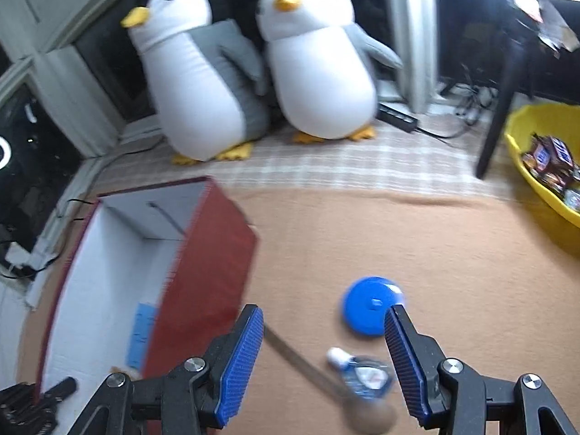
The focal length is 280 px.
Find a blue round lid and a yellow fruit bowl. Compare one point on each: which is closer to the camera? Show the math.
Blue round lid: at (365, 305), depth ≈ 22.1 cm
Yellow fruit bowl: at (545, 122), depth ≈ 25.3 cm
Compare the depths: 22.1 < 25.3
Answer: blue round lid
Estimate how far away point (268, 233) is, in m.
0.295
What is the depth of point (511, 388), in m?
0.064
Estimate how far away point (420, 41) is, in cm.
25.9
